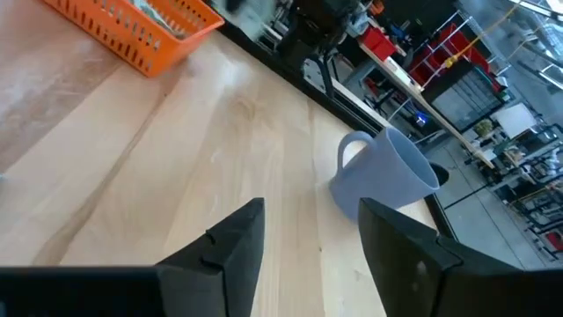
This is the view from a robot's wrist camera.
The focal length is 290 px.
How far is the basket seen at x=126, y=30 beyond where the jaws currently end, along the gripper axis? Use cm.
16.9
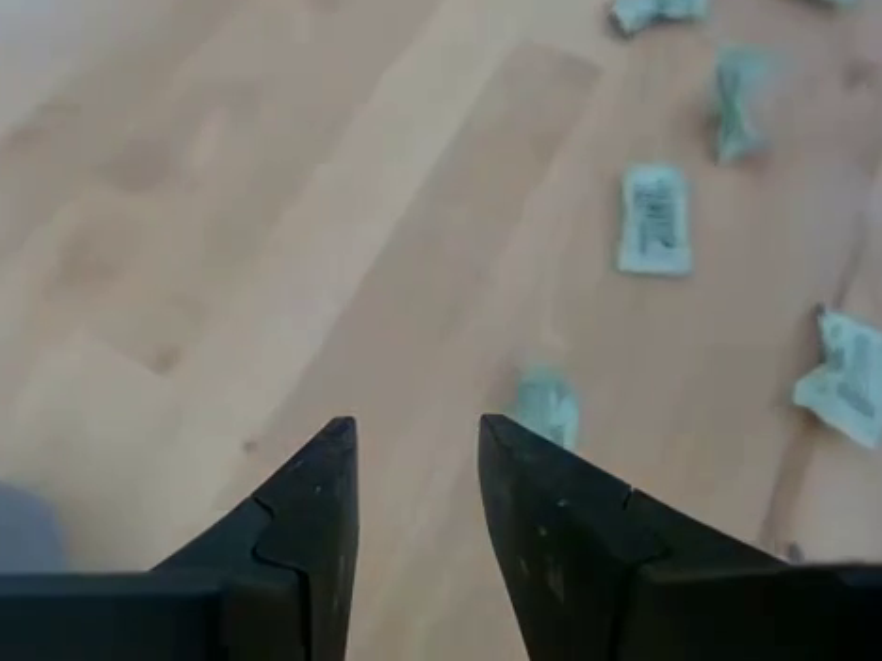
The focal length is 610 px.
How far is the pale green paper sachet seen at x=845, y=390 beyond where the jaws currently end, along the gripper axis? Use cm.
12.8
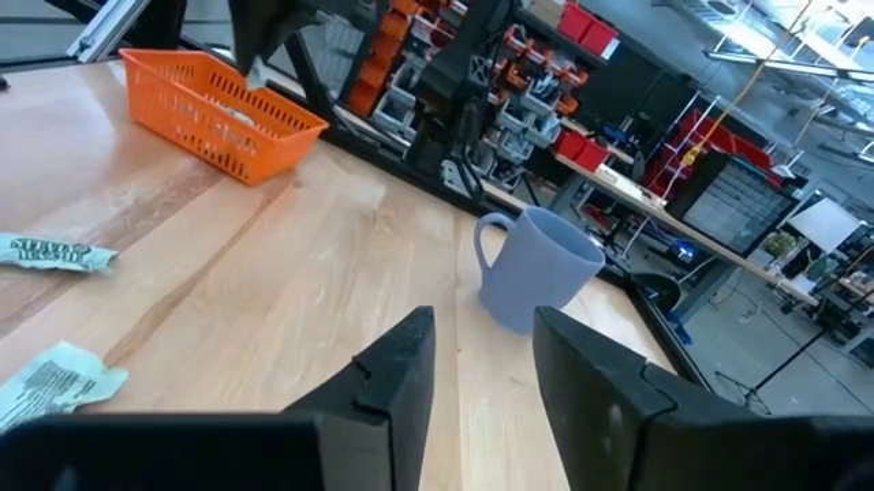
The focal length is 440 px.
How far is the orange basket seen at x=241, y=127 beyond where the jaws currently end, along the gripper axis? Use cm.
28.4
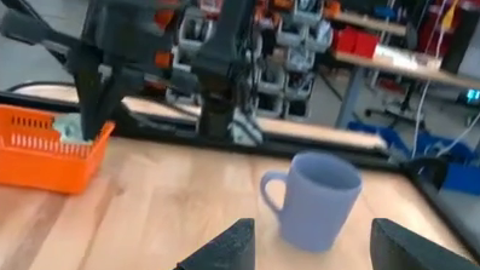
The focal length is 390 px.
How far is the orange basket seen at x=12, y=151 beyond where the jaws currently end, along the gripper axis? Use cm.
30.9
